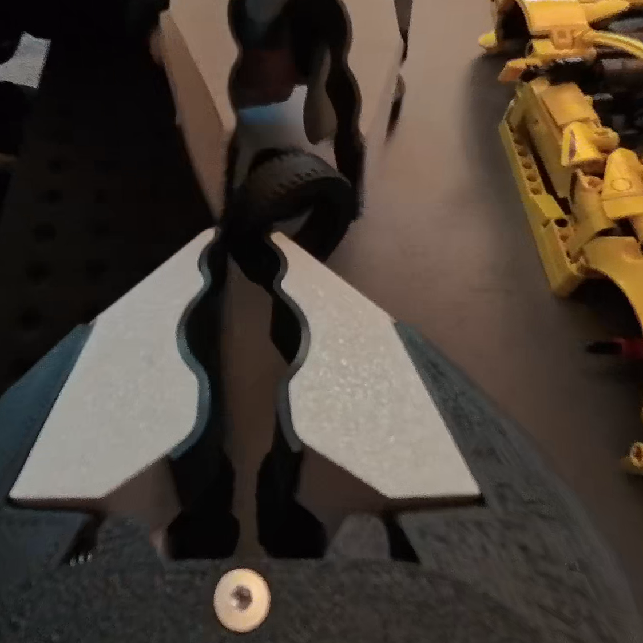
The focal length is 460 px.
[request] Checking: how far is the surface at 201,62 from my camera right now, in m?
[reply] 0.127 metres
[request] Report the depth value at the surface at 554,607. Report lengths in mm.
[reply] 61 millimetres
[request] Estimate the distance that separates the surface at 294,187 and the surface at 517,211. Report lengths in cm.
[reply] 14.6 centimetres
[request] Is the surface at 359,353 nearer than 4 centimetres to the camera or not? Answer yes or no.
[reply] No
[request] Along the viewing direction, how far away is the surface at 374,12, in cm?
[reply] 15.3 centimetres
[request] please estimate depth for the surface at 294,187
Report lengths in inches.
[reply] 4.9 inches
